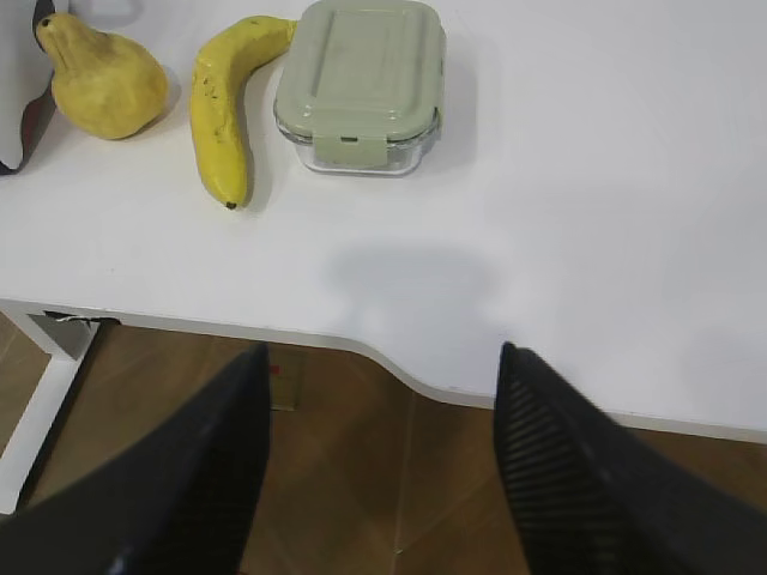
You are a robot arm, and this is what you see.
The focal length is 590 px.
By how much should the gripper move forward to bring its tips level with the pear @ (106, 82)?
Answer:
Approximately 31.1 centimetres
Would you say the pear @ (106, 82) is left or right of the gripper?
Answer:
Left
